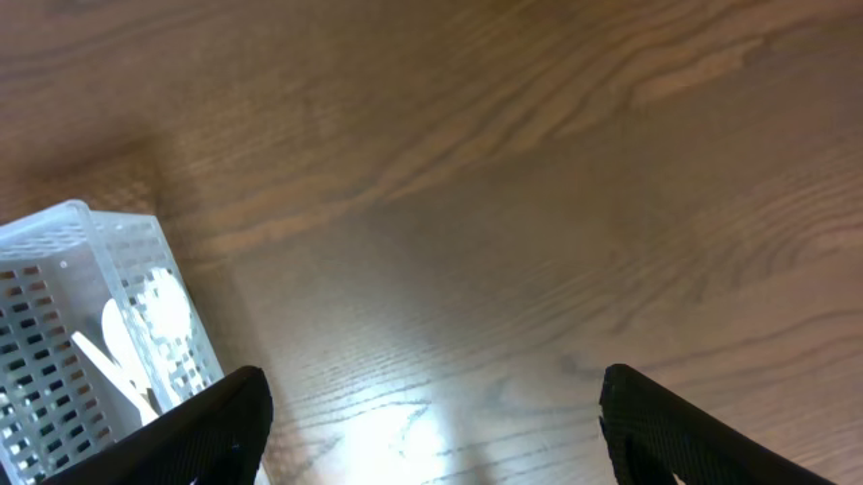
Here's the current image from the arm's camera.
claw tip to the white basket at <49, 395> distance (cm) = 39
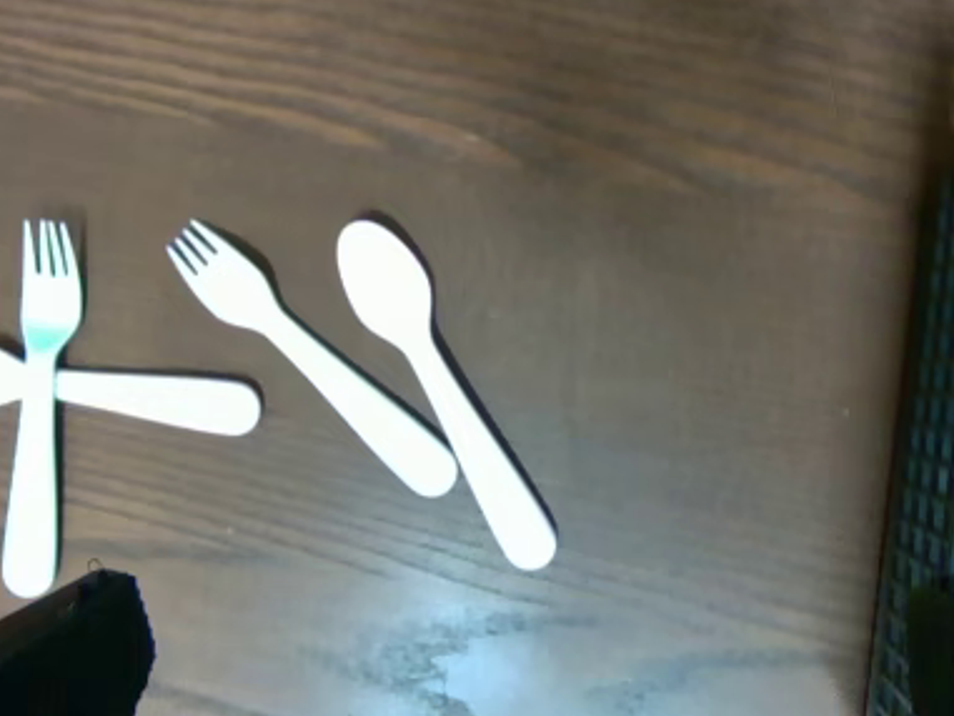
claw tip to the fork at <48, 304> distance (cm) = 33
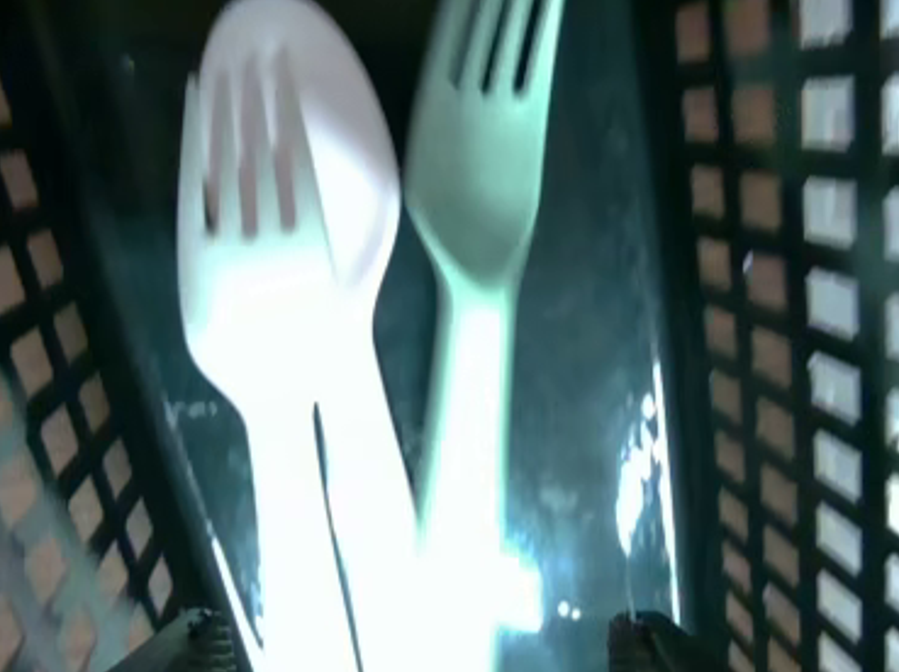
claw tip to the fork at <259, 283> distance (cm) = 6
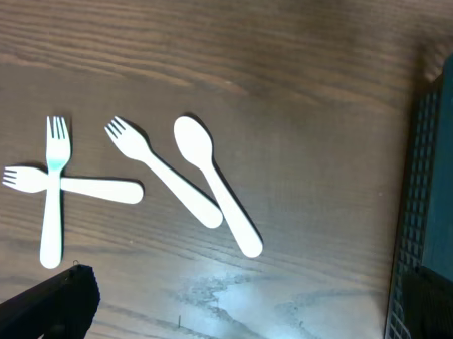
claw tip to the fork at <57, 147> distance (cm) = 33
